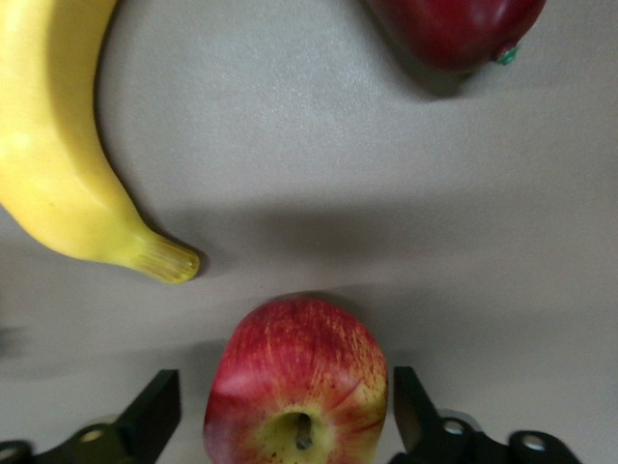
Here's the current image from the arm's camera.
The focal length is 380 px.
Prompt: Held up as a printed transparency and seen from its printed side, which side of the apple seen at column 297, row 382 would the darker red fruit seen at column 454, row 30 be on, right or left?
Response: right

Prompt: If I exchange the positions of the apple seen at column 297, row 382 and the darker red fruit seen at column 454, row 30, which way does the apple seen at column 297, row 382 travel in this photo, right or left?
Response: right

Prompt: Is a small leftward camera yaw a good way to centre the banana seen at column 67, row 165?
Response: yes

